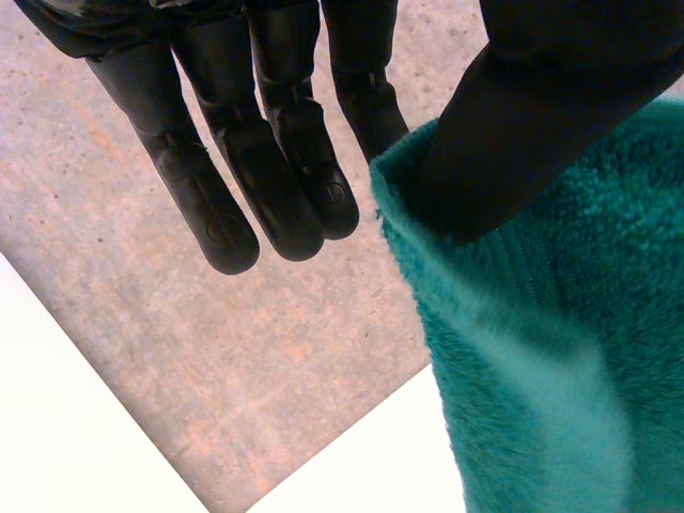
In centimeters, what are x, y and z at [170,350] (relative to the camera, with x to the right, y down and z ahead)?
(-26.6, 13.9, 64.5)

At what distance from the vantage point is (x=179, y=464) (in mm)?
645

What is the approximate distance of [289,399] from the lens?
65.8 cm

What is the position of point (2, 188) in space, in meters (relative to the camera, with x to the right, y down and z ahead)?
(-0.514, -0.108, 0.627)

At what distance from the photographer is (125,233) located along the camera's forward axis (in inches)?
25.23

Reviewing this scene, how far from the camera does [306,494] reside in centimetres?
56.5

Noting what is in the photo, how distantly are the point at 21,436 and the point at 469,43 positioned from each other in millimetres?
811

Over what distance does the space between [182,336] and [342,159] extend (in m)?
0.372

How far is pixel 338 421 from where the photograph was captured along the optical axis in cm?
66.4

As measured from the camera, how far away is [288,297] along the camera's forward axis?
0.659m

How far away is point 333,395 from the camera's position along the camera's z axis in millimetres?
663

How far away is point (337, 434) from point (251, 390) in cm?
15.2

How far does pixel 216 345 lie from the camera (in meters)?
0.650

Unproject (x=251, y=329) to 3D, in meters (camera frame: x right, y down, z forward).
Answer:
(-0.142, 0.109, 0.654)

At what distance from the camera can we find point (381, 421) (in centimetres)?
60.6

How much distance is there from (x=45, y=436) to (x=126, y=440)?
0.429 ft

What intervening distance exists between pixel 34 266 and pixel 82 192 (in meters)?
0.133

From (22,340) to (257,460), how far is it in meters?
0.369
